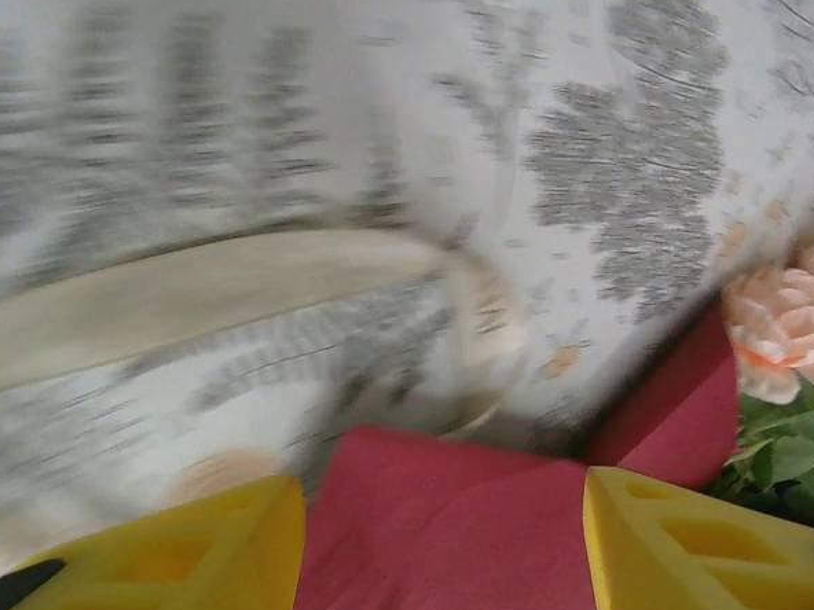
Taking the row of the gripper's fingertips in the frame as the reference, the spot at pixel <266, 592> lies below it.
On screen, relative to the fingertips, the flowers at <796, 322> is higher.
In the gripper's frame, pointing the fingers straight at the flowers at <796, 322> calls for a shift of 14.9 cm to the right and 3.1 cm down.
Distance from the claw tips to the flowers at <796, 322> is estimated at 19.6 cm.
